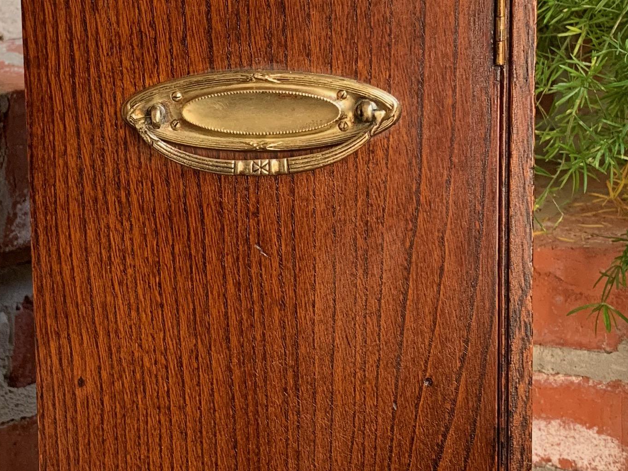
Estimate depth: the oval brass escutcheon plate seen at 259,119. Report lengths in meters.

The oval brass escutcheon plate seen at 259,119 sits about 0.706 meters away.

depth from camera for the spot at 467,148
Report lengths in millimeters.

The depth is 713 millimeters.

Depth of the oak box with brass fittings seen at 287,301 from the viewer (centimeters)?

Approximately 72.0 centimeters.

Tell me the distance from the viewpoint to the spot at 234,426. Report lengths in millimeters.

Approximately 729 millimeters.

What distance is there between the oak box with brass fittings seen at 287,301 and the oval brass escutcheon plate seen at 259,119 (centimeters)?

It's about 7.4 centimeters.

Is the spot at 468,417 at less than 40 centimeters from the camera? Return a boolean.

False

